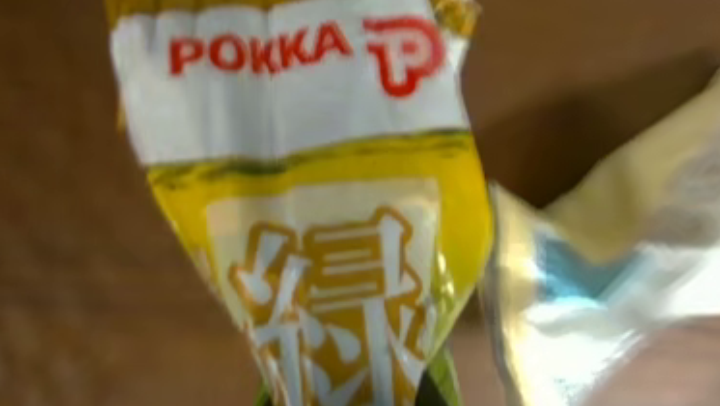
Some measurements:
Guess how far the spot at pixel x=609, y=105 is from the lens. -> 34.7 cm
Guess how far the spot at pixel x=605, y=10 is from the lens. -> 34.3 cm
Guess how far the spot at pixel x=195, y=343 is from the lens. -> 33.8 cm
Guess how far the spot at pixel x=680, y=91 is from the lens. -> 35.0 cm
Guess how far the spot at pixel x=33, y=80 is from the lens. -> 32.0 cm
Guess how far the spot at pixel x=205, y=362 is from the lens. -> 34.0 cm
